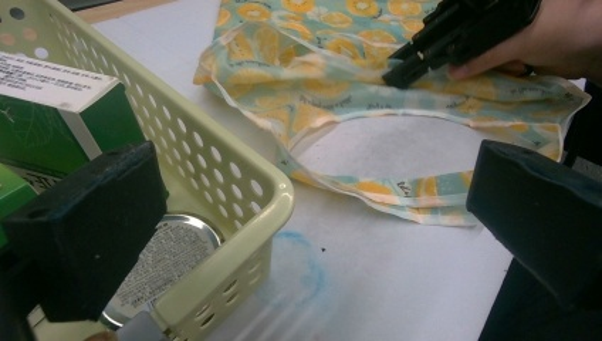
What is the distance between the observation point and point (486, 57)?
0.270 meters

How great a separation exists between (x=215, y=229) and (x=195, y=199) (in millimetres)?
46

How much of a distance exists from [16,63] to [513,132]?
1.173 ft

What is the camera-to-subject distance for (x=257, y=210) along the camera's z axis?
154 mm

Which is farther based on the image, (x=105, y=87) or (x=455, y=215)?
(x=455, y=215)

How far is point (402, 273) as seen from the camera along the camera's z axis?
0.194 metres

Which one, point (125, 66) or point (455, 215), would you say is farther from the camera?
point (455, 215)

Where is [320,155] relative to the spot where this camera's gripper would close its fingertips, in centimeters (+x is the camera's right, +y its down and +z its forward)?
(1.1, -0.8, 14.6)

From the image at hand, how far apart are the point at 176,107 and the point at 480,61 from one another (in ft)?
0.858

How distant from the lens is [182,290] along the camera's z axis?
0.096m

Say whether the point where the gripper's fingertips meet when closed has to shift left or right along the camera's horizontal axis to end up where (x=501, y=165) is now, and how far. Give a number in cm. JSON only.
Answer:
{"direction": "right", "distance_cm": 4.4}

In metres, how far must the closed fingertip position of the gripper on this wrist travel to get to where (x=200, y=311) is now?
0.087

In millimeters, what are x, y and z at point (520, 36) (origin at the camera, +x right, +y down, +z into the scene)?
(181, -111, 252)

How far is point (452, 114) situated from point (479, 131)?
29 mm

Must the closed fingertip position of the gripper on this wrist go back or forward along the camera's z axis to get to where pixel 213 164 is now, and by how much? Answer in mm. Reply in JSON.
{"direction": "forward", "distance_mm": 55}

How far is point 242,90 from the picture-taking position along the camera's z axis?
291 mm

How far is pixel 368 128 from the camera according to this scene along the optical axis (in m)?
0.279

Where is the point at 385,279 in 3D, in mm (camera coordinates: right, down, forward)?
(52, 67, 191)

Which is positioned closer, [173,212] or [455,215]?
[173,212]

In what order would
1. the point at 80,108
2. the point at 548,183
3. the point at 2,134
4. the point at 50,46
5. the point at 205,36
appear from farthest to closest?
the point at 205,36 > the point at 50,46 > the point at 2,134 > the point at 80,108 > the point at 548,183

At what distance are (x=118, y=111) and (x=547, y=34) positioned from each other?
0.315 m

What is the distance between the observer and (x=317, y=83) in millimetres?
302

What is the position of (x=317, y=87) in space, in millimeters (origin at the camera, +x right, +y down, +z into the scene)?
(16, -82, 302)

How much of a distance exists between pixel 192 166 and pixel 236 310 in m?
0.087

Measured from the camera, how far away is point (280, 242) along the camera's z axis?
20.2 centimetres

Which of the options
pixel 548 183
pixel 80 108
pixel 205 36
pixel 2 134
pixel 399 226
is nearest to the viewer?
pixel 548 183

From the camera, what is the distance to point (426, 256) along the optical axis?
0.664 ft
